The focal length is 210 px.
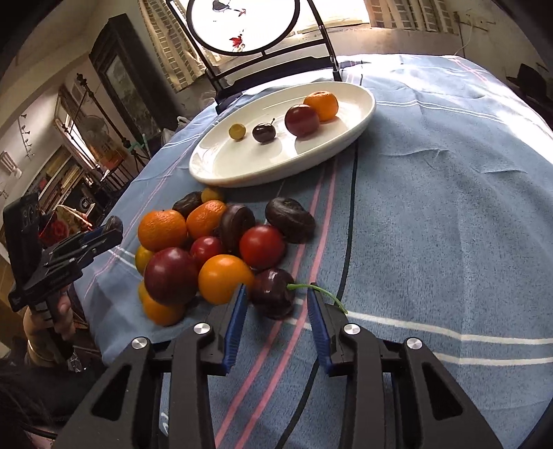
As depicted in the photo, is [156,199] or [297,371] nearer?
[297,371]

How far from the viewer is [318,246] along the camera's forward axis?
14.7 centimetres

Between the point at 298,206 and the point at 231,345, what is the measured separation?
108mm

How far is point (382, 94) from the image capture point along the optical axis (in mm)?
263

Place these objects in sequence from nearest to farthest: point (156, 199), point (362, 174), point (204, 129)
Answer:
point (362, 174)
point (156, 199)
point (204, 129)

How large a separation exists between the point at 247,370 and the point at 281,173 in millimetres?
152

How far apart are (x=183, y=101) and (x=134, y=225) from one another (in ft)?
5.133

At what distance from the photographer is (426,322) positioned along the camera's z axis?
3.35 inches

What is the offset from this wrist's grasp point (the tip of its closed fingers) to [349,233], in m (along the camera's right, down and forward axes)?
(0.049, -0.038, 0.014)

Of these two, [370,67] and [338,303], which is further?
[370,67]

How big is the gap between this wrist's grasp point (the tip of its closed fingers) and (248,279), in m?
0.022

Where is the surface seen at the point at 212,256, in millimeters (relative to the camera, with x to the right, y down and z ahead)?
(-48, 16, 150)

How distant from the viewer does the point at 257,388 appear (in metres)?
0.096

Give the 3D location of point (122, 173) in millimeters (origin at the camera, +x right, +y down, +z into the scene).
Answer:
(-2226, -885, 2366)

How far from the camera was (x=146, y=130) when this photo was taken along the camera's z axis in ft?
4.700

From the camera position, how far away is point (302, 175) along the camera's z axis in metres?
0.203

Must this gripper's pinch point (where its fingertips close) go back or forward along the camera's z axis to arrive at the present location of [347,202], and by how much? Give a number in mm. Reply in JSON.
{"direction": "forward", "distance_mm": 30}

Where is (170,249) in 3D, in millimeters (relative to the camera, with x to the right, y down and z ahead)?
(-71, 10, 129)

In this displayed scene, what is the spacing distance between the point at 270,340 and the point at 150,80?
1.852 meters

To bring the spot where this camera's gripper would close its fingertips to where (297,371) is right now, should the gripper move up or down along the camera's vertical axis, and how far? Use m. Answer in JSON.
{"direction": "down", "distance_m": 0.036}

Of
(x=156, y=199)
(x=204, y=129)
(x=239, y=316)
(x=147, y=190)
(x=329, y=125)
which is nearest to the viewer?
(x=239, y=316)

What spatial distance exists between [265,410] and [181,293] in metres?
0.088

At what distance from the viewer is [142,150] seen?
5.157 feet

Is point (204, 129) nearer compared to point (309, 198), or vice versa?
point (309, 198)

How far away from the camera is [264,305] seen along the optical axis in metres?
0.118

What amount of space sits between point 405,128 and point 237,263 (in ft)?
0.726

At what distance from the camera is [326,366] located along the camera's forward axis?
0.216 feet
